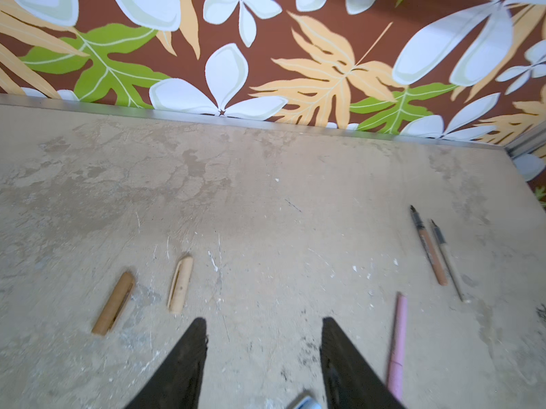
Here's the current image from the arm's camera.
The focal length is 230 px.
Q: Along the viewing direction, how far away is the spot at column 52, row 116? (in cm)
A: 30.8 centimetres.
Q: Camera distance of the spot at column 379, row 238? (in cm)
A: 36.2 centimetres.
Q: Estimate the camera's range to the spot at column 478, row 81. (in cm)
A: 42.2 centimetres.
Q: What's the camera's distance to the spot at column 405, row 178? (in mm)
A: 436 millimetres.
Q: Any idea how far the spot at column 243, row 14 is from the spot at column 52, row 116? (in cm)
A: 29.3 centimetres.
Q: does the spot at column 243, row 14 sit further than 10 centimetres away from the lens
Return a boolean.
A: True
